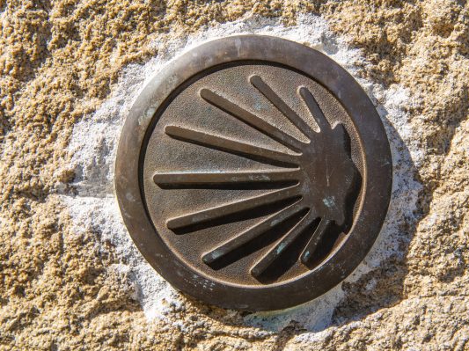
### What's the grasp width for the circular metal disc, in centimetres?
About 12.0 cm

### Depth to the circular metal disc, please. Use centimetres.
About 30.3 cm

